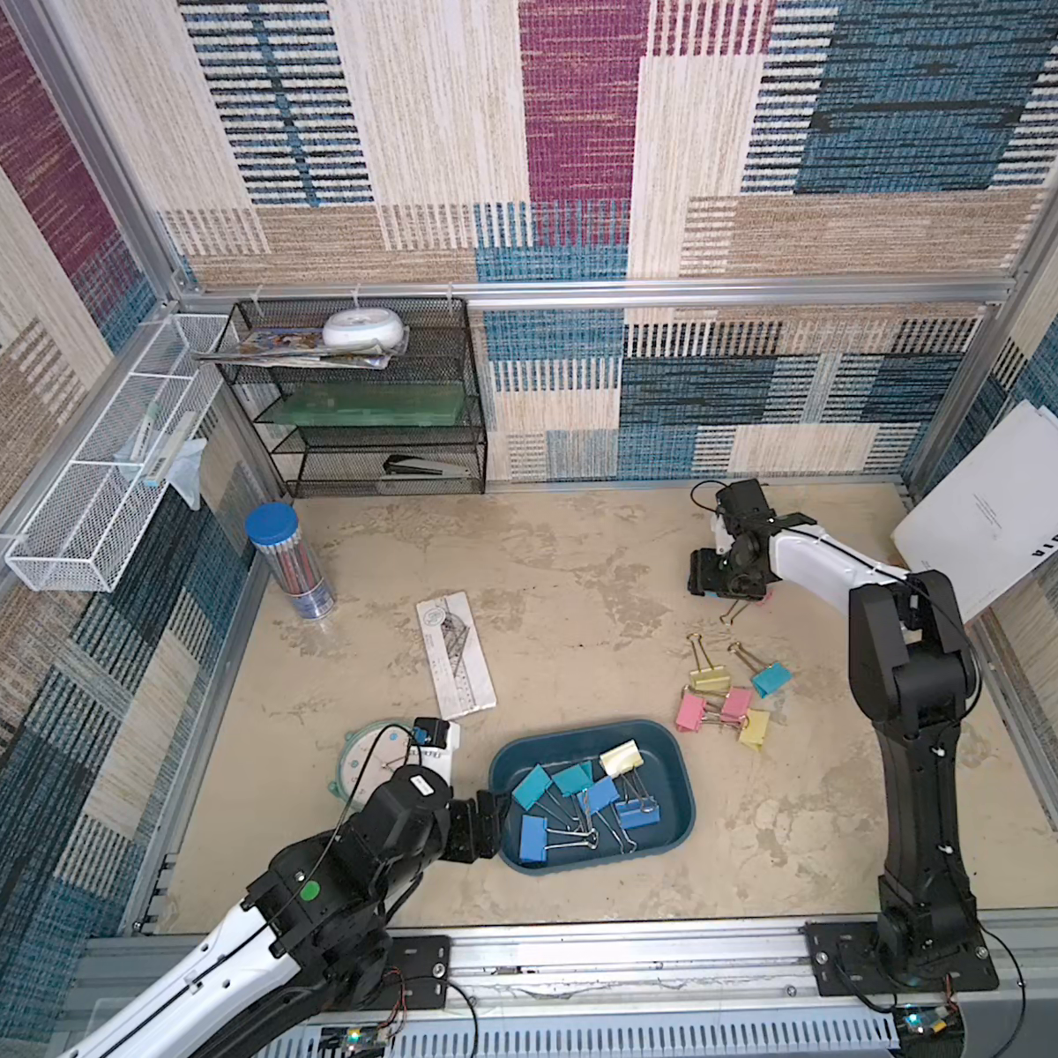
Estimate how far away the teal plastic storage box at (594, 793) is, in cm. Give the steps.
Actual span ≈ 17.1 cm
Opposite edges: (585, 724), (603, 862)
Apparent span = √((603 - 585)² + (862 - 724)²) = 139 px
Focal length ≈ 670 px
Distance from the camera = focal length · actual span / apparent span = 670 · 17.1 / 139 = 82.4 cm
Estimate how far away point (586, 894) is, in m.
0.81
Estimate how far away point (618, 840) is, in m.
0.83
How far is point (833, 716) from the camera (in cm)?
95.3
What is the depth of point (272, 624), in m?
1.05
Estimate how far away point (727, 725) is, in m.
0.92
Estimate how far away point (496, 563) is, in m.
1.13
